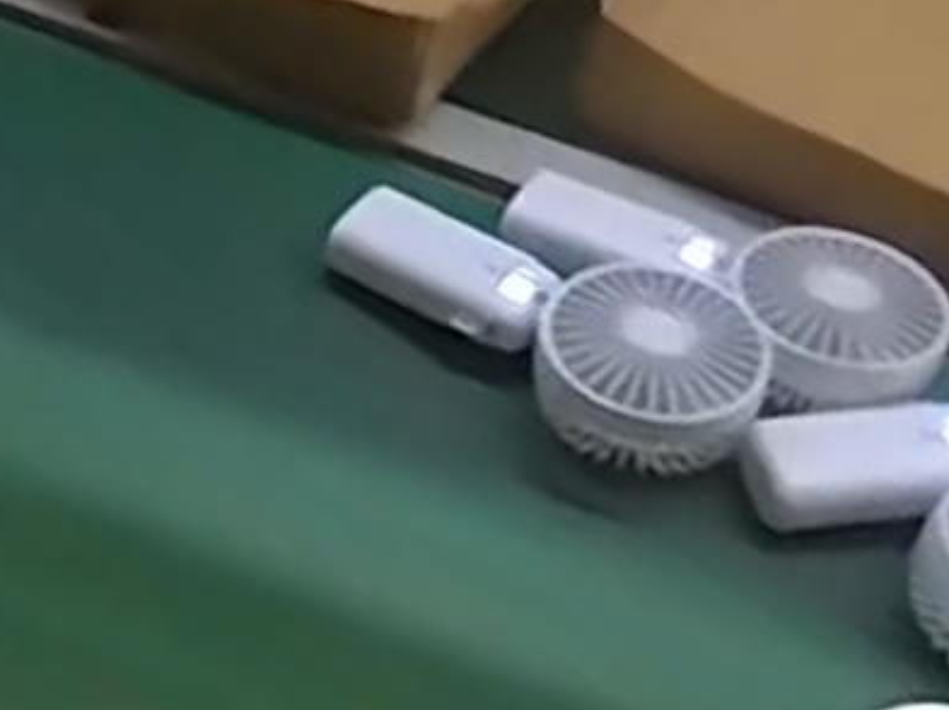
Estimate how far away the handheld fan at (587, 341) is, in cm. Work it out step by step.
Endpoints: (325, 262), (766, 388)
Physical size ≈ 19.0 cm
Apparent size = √((766 − 325)² + (388 − 262)²) = 459 px
Focal length ≈ 1710 px
Distance from the camera = focal length × physical size / apparent size = 1710 × 19.0 / 459 = 70.8 cm
